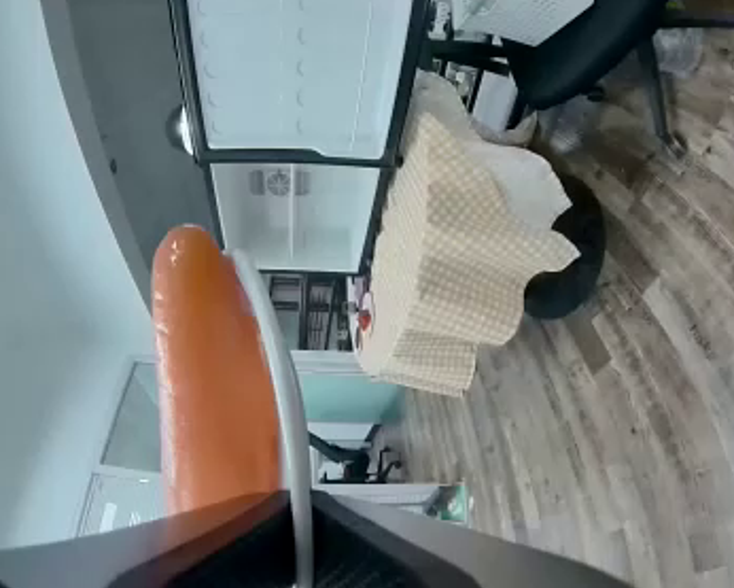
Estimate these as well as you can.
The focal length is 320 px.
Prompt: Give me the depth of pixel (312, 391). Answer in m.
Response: Somewhere near 2.475 m.

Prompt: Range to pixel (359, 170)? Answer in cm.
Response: Looks like 92.5 cm.

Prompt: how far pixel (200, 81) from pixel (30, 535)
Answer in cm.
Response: It's about 252.1 cm.

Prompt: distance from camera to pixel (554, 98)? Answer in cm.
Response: I'd estimate 65.5 cm.

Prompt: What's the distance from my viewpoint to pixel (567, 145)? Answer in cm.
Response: The depth is 107.6 cm.

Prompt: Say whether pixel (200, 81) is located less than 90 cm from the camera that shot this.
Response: yes

